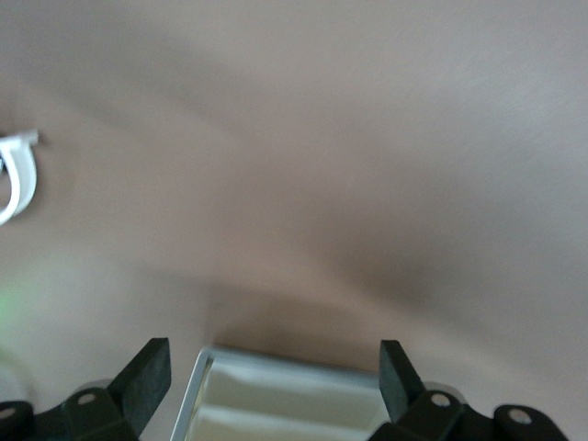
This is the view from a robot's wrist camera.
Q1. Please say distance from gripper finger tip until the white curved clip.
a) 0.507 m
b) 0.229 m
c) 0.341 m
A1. c

